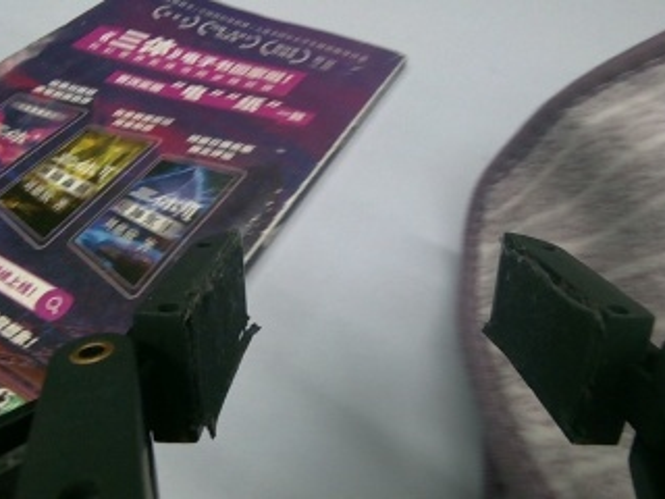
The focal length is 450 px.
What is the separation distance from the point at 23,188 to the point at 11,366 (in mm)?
83

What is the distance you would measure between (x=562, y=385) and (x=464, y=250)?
100mm

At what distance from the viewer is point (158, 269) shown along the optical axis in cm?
16.5

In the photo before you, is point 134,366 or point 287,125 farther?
point 287,125

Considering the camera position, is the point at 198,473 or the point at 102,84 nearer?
the point at 198,473

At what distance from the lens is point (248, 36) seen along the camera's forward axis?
258mm

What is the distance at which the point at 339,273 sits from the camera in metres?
0.17

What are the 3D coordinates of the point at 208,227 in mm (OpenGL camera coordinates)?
(-48, 9, -176)

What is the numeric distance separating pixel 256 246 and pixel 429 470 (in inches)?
3.87

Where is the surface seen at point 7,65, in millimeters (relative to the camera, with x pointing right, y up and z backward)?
(-175, 99, -241)

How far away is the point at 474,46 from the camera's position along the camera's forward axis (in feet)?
0.86

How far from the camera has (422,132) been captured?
0.717ft

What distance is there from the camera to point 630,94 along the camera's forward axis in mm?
163

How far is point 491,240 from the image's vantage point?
6.88 inches

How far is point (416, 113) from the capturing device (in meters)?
0.23

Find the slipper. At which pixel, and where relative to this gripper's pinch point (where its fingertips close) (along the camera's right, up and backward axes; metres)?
(643, 219), offset (0.094, 0.018, -0.036)

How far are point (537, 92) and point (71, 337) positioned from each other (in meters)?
0.24

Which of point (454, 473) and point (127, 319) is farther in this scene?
point (127, 319)
